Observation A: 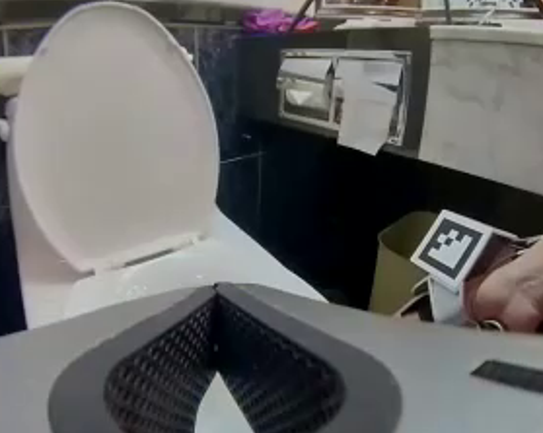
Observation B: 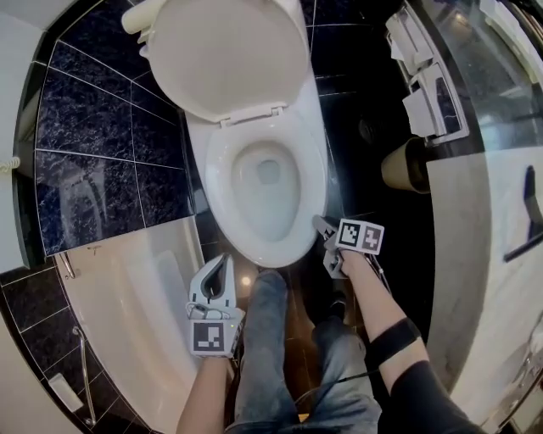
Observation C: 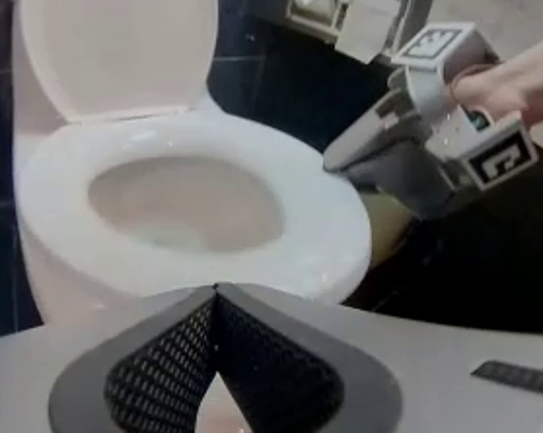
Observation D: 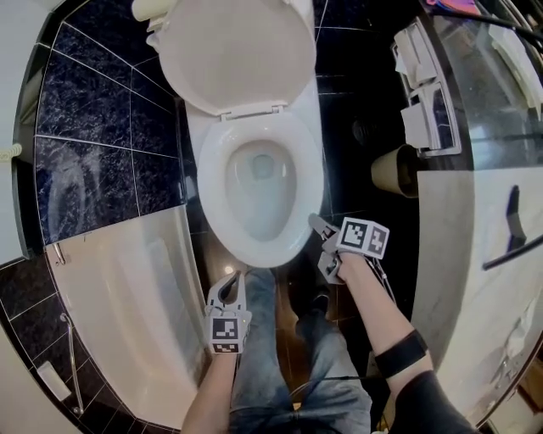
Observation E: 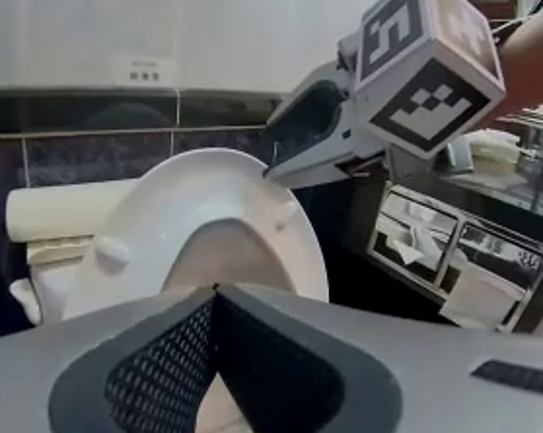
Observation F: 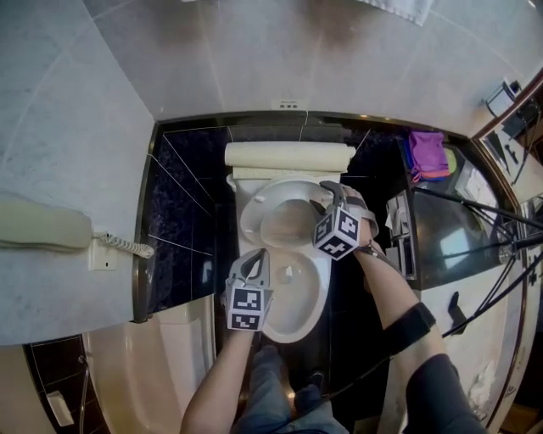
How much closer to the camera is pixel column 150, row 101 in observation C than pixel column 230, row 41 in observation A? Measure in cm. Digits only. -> 23.2
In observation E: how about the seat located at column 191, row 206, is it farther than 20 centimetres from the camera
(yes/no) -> yes
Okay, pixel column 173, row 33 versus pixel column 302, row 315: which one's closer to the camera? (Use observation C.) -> pixel column 302, row 315
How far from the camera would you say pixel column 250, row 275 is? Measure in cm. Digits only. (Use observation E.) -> 35.0
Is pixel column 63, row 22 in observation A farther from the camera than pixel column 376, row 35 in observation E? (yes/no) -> yes
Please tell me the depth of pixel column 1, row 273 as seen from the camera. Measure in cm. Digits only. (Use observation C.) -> 58.1
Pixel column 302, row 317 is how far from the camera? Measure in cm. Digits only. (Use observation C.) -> 9.3
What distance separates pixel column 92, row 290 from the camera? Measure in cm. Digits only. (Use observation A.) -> 39.9
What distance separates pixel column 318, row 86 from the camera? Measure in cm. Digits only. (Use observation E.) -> 24.8
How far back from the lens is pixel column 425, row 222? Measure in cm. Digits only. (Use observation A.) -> 87.2
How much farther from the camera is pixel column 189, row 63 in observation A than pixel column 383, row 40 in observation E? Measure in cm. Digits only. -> 31.4
